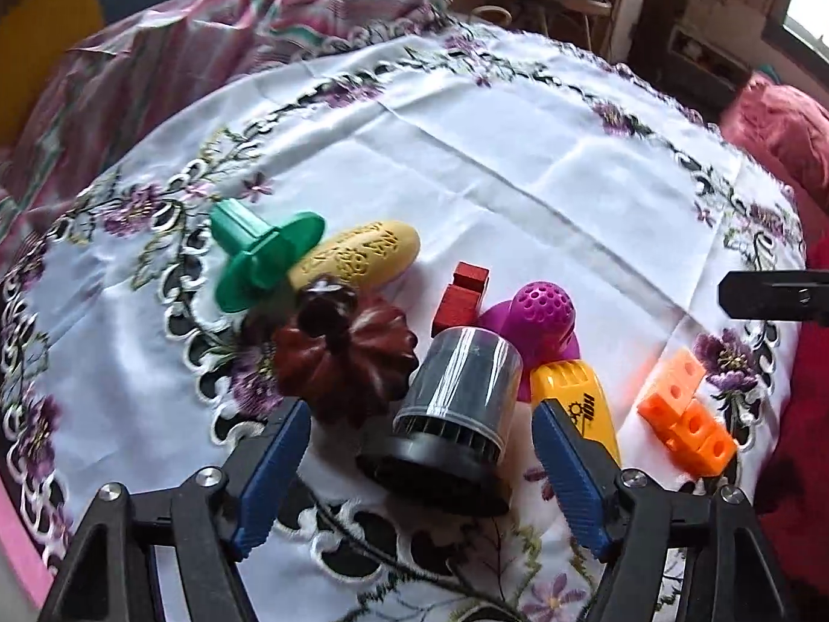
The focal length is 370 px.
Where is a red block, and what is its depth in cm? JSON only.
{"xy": [463, 291], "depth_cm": 16.6}
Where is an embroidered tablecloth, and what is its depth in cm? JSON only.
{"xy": [484, 170], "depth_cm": 26.1}
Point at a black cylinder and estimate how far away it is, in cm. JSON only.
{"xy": [460, 411], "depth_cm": 11.9}
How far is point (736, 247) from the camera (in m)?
0.230
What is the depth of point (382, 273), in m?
0.186
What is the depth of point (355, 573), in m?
0.123
